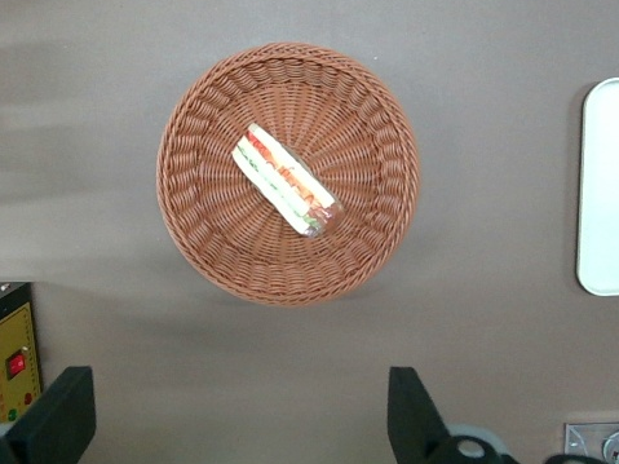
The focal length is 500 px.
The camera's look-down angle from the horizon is 78 deg.
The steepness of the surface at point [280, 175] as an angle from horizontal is 37 deg.
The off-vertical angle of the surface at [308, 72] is 26 deg.
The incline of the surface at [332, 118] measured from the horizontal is 2 deg.
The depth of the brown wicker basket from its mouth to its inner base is 0.044 m.
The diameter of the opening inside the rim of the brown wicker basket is 0.274 m.
